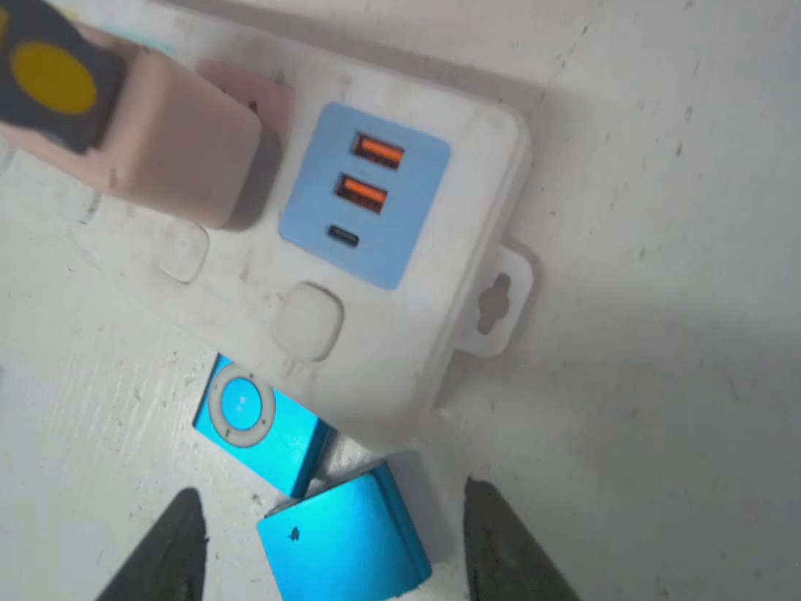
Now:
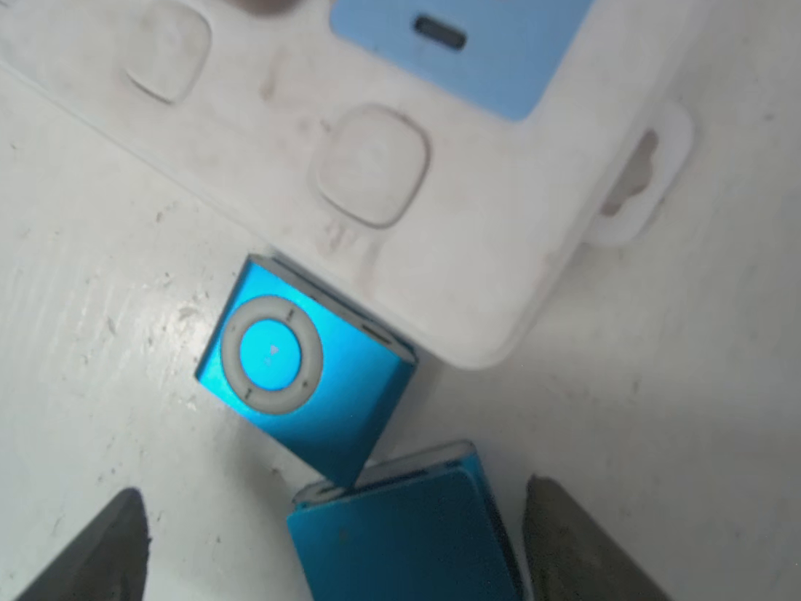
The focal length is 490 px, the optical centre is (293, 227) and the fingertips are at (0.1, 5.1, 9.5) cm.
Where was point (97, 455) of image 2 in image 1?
[128, 497]
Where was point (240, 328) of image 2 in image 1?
[221, 386]
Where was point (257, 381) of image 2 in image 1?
[233, 424]
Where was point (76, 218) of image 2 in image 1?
[112, 317]
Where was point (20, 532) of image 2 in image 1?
[73, 564]
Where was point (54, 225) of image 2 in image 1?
[97, 323]
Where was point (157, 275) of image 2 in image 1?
[168, 354]
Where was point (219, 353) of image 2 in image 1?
[208, 405]
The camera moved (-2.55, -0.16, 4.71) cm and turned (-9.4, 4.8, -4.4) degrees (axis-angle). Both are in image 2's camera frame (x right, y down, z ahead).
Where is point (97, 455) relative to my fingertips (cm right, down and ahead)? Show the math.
Same point in image 1: (128, 497)
Lens distortion: small, but non-square pixels can throw off triangulation
Estimated depth ≈ 12.4 cm
Right of the camera ≈ -5.0 cm
Down from the camera ≈ 5.4 cm
Offset = (right, down, depth) - fingertips = (-5.0, 5.4, 12.4) - (0.1, 5.1, 9.5) = (-5.1, 0.3, 2.9) cm
Between the fingers? no
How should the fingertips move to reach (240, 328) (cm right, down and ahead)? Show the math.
Same point in image 1: (221, 386)
Lens distortion: small
Corrected for the turn = (221, 386) rotated by (9.4, -4.8, 4.4) degrees = (173, 295)
Shift in x = 173 - 240 = -67 px
Pixels from centre = 173 - 293 = -120 px
Depth = (focal length * move right - pixels from centre * move ahead) / shift = (490 * (-2.55) - (-120) * 4.71) / (-67) = (-1249.5 - (-565.2)) / (-67) = -684.3 / (-67) = 10.2 cm
Right of the camera = (x - centre x) * depth / focal length = (240 - 293) * 10.2 / 490 = -1.1 cm
Down from the camera = (y - centre y) * depth / focal length = (328 - 227) * 10.2 / 490 = 2.1 cm
Offset = (right, down, depth) - fingertips = (-1.1, 2.1, 10.2) - (0.1, 5.1, 9.5) = (-1.2, -3.0, 0.7) cm
Between the fingers? no
